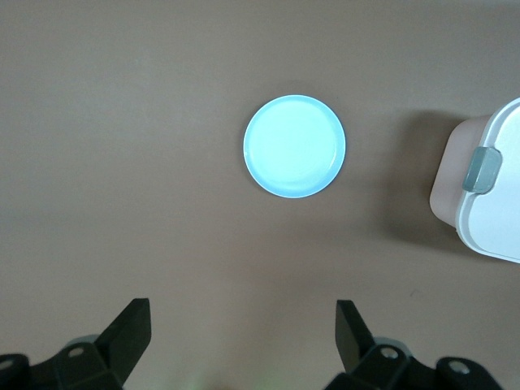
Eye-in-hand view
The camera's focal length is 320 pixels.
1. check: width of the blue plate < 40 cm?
yes
